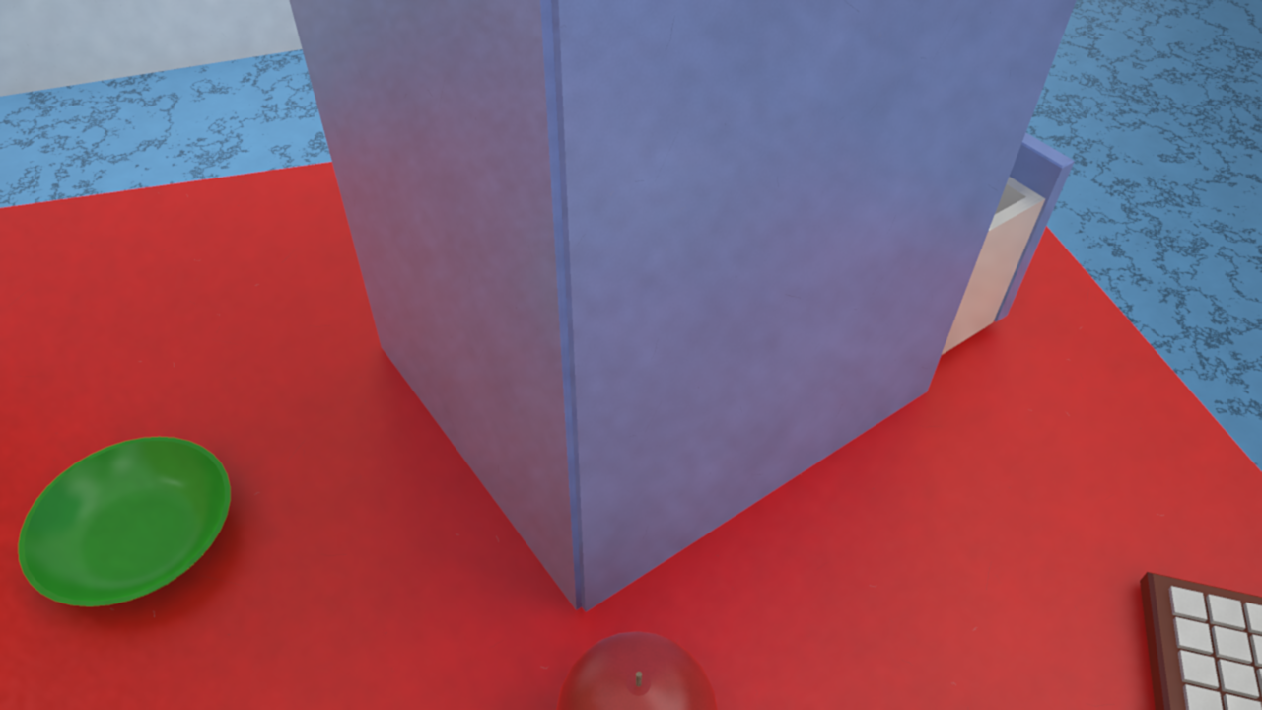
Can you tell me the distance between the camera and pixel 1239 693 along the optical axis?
0.473 meters

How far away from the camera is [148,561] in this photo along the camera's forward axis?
1.727 ft

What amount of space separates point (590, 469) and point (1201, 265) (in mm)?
2144

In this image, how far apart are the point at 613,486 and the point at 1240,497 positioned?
40.0cm

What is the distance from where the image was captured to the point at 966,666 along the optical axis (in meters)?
0.496

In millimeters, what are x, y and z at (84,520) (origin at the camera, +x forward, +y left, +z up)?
(543, 316, -95)

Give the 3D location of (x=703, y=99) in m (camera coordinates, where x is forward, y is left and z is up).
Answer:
(0.315, -0.024, 0.086)

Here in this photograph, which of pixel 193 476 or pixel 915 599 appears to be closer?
pixel 915 599

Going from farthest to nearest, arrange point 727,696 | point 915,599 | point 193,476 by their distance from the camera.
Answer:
point 193,476
point 915,599
point 727,696

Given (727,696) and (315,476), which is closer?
(727,696)

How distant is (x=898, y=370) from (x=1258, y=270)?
197.9 cm

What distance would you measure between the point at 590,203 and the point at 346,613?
1.015ft

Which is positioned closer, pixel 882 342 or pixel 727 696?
pixel 727 696

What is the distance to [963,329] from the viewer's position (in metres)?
0.634

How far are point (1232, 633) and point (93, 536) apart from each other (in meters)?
0.626

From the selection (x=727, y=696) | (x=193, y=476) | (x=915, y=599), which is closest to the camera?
(x=727, y=696)

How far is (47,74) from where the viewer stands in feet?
8.194

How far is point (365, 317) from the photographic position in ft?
2.180

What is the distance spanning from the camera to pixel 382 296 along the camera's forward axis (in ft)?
1.886

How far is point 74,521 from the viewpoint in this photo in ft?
1.771

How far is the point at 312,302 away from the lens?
674 mm

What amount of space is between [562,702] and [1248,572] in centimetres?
40.0

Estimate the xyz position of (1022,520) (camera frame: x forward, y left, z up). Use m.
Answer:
(0.558, -0.233, -0.098)
